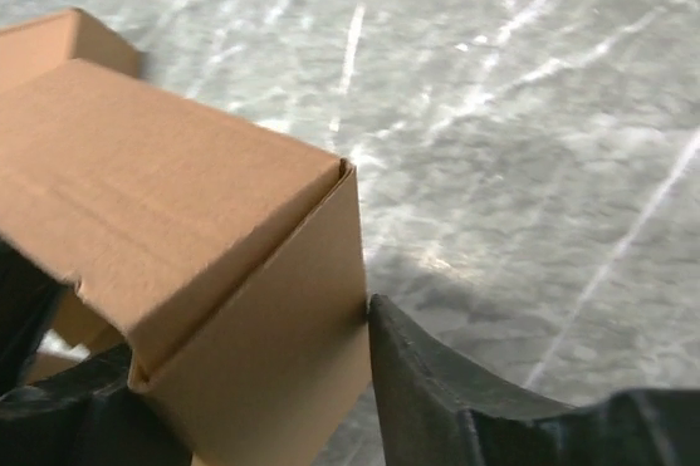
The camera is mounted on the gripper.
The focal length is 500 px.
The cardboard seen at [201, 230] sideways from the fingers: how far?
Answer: Left by 1.5 cm
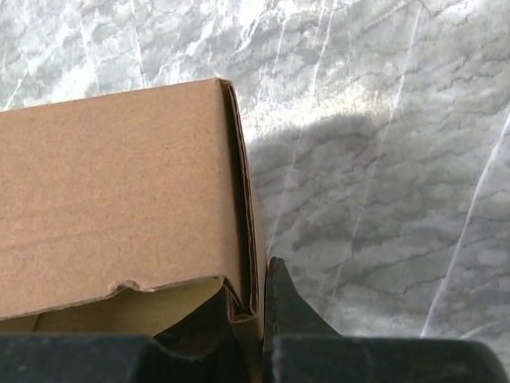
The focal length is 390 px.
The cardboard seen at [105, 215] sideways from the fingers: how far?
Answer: Left by 2.7 cm
